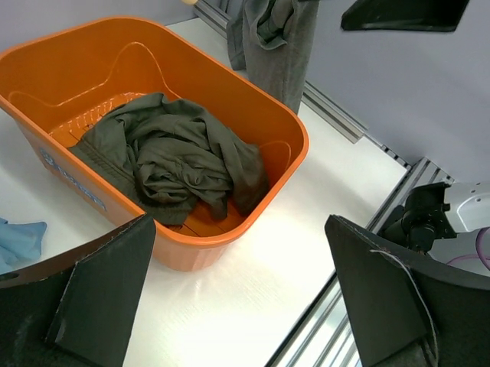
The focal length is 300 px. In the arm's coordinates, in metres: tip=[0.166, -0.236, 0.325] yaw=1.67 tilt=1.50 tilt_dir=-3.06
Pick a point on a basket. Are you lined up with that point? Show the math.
Basket: pixel (300, 142)
Going straight down, the gripper lands at: (183, 334)
Error right in the image ≈ 0.123 m
Error up in the image ≈ 0.233 m
Image right, in the arm's axes = (cos(yaw), sin(yaw)) = (cos(1.67), sin(1.67)) = (-0.099, 0.995)
Image up, in the arm's axes = (-sin(yaw), cos(yaw)) = (-0.995, -0.099)
Move = error right × image right + error up × image up = 0.123 × (-0.099, 0.995) + 0.233 × (-0.995, -0.099) = (-0.244, 0.099) m
New position = tip + move = (0.166, -0.236) + (-0.244, 0.099) = (-0.078, -0.137) m
Distance to move = √((-0.244)² + 0.099²) = 0.263 m
Lined up (within 0.02 m)? 0.263 ≥ 0.02, so no
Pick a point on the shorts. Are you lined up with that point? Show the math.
Shorts: pixel (176, 157)
Going straight down, the gripper lands at: (183, 334)
Error right in the image ≈ -0.046 m
Error up in the image ≈ 0.201 m
Image right, in the arm's axes = (cos(yaw), sin(yaw)) = (cos(1.67), sin(1.67)) = (-0.099, 0.995)
Image up, in the arm's axes = (-sin(yaw), cos(yaw)) = (-0.995, -0.099)
Move = error right × image right + error up × image up = -0.046 × (-0.099, 0.995) + 0.201 × (-0.995, -0.099) = (-0.195, -0.066) m
New position = tip + move = (0.166, -0.236) + (-0.195, -0.066) = (-0.029, -0.302) m
Distance to move = √((-0.195)² + (-0.066)²) = 0.206 m
Lined up (within 0.02 m)? 0.206 ≥ 0.02, so no
